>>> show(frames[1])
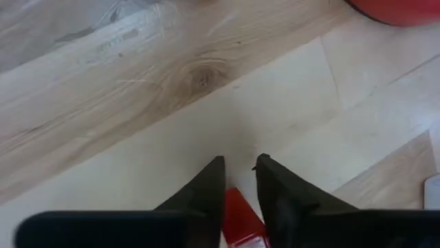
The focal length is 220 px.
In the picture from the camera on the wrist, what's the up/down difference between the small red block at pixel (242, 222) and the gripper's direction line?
Down 1.6 centimeters

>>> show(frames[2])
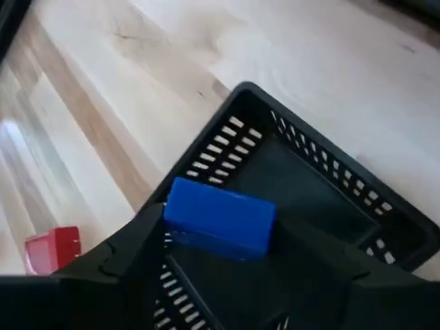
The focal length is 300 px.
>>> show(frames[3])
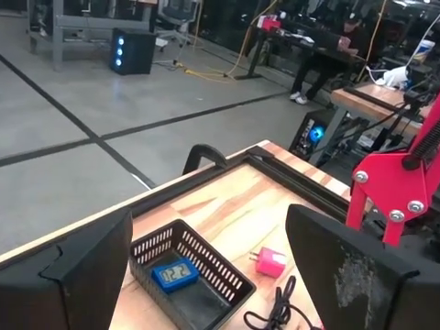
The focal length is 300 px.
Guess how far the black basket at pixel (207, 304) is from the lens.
Around 41.2 centimeters

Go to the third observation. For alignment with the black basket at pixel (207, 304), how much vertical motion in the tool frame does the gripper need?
Down 26.4 centimeters

